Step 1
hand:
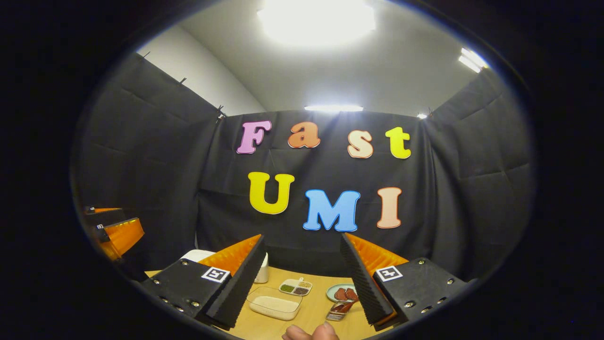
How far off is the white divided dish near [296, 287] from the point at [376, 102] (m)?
3.236 meters.
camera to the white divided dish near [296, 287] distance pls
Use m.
0.584 meters.
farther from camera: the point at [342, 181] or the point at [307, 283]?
The point at [342, 181].
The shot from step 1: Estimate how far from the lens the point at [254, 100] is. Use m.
2.755 meters.
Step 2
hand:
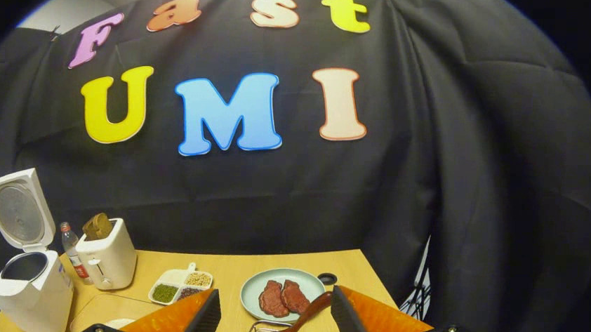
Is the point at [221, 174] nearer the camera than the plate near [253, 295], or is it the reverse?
The plate near [253, 295].
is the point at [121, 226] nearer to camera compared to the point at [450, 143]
Yes.
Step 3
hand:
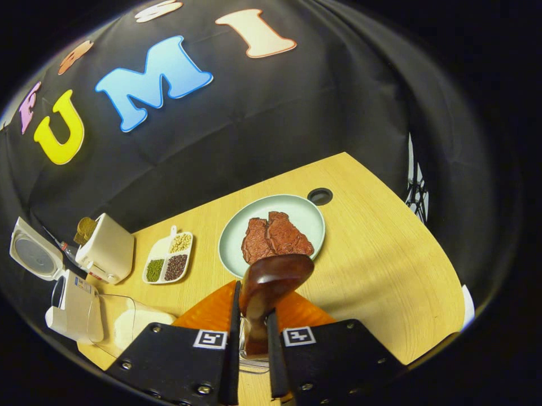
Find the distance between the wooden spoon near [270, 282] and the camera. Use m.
0.068 meters.
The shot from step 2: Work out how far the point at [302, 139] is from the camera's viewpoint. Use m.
0.753 meters.
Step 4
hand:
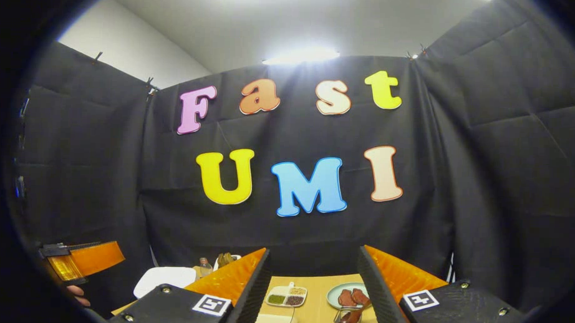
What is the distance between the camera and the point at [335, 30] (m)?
2.085 meters.
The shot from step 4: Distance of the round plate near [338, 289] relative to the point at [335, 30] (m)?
2.991 meters.
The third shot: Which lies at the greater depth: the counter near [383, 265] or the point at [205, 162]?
The point at [205, 162].
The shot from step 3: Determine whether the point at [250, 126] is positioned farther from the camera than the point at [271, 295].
Yes.
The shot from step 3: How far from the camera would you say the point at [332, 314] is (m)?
0.183 meters.
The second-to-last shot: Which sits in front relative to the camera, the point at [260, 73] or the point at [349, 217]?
The point at [349, 217].
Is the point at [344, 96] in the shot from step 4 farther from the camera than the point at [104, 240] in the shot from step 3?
Yes.
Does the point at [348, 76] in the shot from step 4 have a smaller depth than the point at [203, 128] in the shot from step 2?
No.
